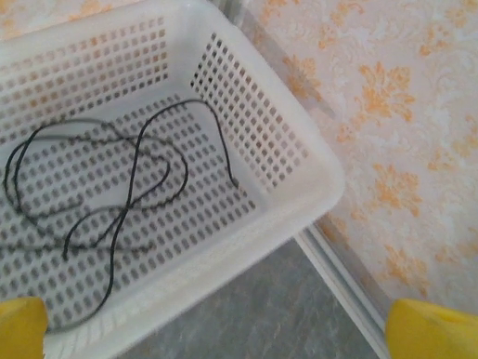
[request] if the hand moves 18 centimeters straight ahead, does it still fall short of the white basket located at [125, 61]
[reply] yes
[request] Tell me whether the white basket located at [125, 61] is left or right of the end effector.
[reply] left
